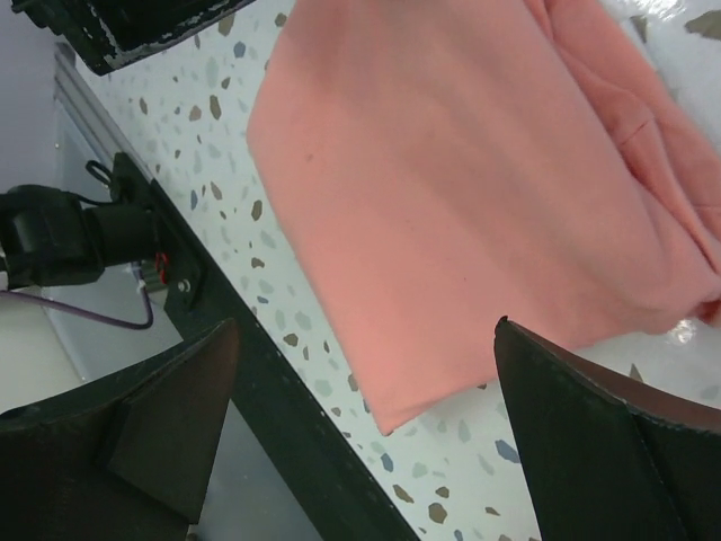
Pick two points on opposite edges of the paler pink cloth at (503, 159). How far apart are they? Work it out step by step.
True size ~ 22.1 cm
Endpoints: (287, 236), (671, 100)
Size in pixels = sqrt((671 - 287)**2 + (236 - 100)**2) = 407 px
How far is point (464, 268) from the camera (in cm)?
23.6
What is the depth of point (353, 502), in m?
0.372
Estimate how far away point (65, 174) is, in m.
0.657
